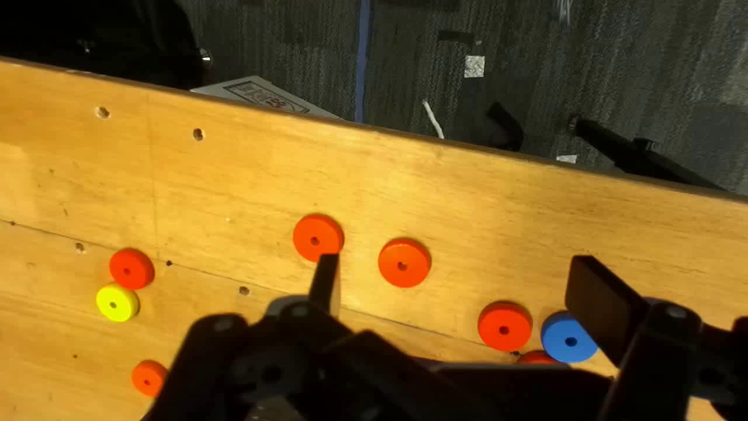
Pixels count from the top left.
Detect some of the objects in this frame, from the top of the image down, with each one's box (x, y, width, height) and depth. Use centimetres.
1. white cardboard box: [191, 75, 151, 44], 112.2 cm
2. orange disc: [293, 215, 51, 47], 31.7 cm
3. orange disc: [378, 239, 53, 49], 30.9 cm
4. orange disc: [109, 249, 45, 41], 37.0 cm
5. yellow disc: [96, 283, 43, 39], 38.8 cm
6. orange disc: [478, 302, 54, 49], 31.2 cm
7. blue disc: [541, 312, 57, 51], 30.1 cm
8. orange disc: [131, 360, 37, 37], 41.8 cm

